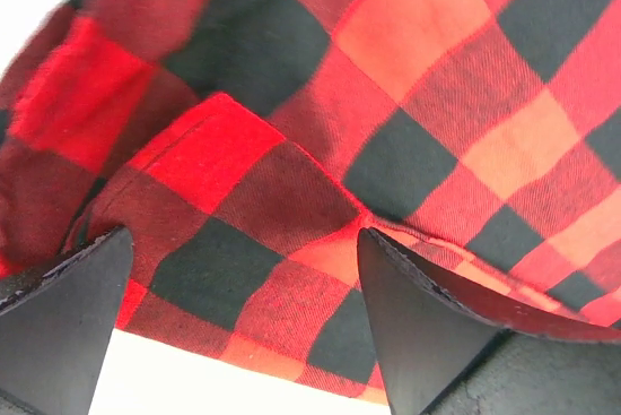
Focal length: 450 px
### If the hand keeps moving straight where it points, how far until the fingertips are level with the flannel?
About 1.0 in along the axis.

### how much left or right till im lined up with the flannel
Roughly 0.2 in right.

